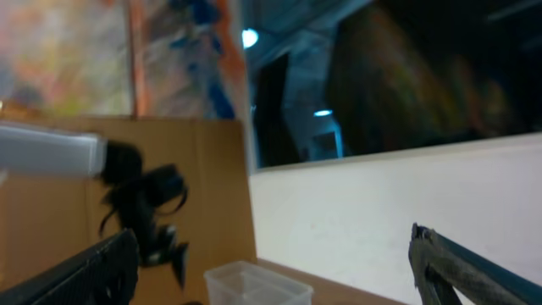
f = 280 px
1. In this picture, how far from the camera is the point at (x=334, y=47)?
902 mm.
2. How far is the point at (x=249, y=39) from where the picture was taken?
1275 mm.
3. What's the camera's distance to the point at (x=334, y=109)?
901 mm.
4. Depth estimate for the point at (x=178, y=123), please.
1052 mm.
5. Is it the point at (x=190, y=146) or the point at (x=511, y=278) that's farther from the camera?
The point at (x=190, y=146).
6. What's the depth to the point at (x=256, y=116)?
1240 mm.
